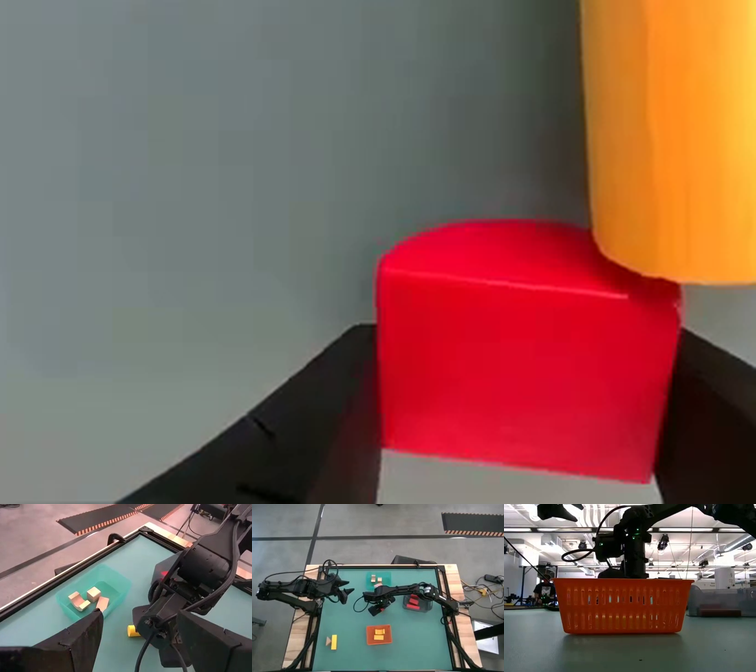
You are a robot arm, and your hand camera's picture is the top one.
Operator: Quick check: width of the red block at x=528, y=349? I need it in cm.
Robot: 3.8 centimetres.
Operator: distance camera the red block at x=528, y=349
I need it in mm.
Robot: 92 millimetres.
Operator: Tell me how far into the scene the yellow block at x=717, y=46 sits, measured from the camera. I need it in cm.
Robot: 7.0 centimetres.
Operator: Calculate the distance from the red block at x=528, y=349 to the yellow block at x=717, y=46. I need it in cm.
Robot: 4.3 centimetres.
